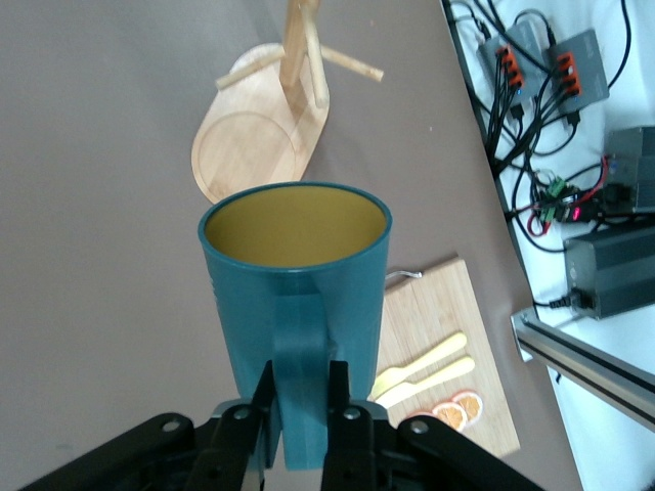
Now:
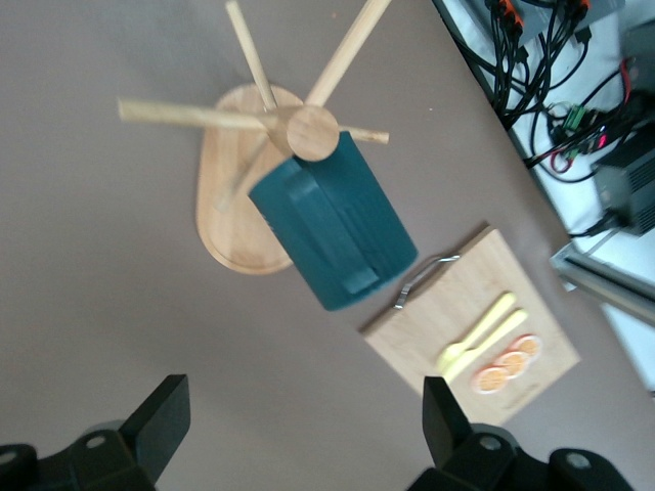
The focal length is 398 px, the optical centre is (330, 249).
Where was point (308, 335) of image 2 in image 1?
hidden
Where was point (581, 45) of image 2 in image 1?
[571, 127]
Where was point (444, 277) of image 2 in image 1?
[403, 290]
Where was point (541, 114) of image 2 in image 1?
[527, 174]
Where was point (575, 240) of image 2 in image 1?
[538, 309]
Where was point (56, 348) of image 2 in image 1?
[9, 209]
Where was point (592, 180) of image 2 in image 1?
[563, 255]
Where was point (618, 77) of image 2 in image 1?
[599, 169]
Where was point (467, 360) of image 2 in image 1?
[403, 394]
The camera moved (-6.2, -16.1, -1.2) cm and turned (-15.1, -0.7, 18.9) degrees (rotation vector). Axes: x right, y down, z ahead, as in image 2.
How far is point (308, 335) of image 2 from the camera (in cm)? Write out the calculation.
Same point in image 1: hidden, so can't triangulate
Estimated depth ≈ 55.0 cm
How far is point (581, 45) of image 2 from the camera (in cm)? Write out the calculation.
Same point in image 1: (571, 127)
Lens distortion: small
Without the rotation = (571, 127) rotated by (15.1, 0.7, -18.9) degrees = (536, -91)
Disparity in y = -91 - 45 = -136 px
Pixels from centre = -91 - 249 = -340 px
Depth = (focal length · move down - pixels from centre · move ahead) / disparity = (398 · (-16.1) - (-340) · (-1.2)) / (-136) = (-6407.8 - 408) / (-136) = -6815.8 / (-136) = 50.1 cm
